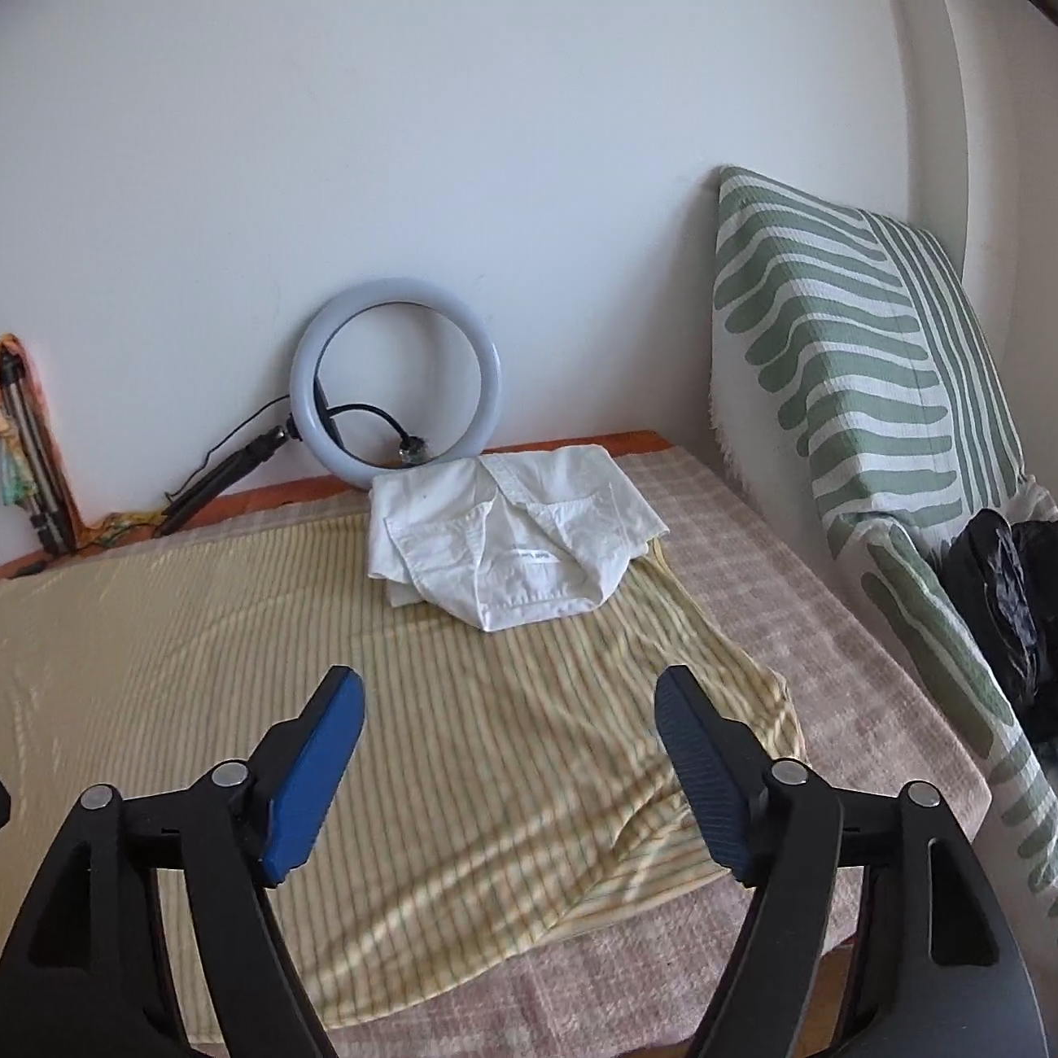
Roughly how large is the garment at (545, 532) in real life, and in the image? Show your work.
Physical size ≈ 26.1 cm
Opposite edges: (368, 564), (655, 513)
Size in pixels = √((655 - 368)² + (564 - 513)²) = 291 px
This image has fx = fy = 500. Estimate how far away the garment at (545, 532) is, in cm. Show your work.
Depth = focal length × physical size / size in pixels = 500 × 26.1 / 291 = 44.8 cm
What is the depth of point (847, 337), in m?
0.46
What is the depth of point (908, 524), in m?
0.43
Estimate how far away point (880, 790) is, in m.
0.25
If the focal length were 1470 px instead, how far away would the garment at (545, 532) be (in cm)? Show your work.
Depth = focal length × physical size / size in pixels = 1470 × 26.1 / 291 = 131.8 cm
